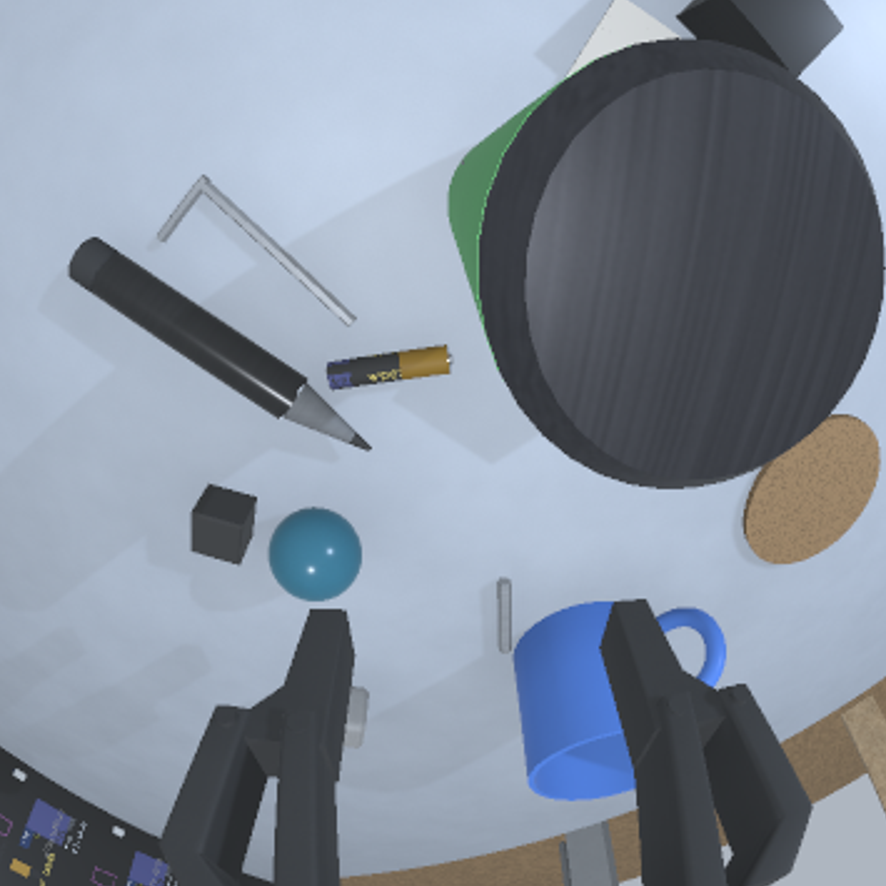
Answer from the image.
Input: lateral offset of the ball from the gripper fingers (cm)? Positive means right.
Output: -5.6
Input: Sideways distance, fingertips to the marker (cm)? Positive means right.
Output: -9.1
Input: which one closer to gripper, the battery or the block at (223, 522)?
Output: battery
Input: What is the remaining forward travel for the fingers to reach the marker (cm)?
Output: 8.0
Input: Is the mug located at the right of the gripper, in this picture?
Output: Yes.
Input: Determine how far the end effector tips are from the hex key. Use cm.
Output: 14.5
